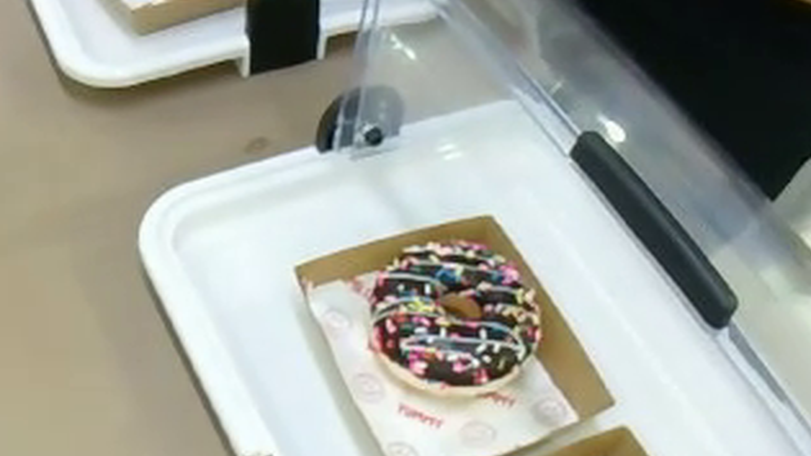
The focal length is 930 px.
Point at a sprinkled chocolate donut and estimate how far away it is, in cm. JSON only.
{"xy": [451, 305], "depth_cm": 49.8}
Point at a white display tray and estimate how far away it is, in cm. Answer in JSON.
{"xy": [230, 235], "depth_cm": 54.0}
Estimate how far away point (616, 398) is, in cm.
48.6
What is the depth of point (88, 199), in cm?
56.1
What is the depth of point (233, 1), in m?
0.652
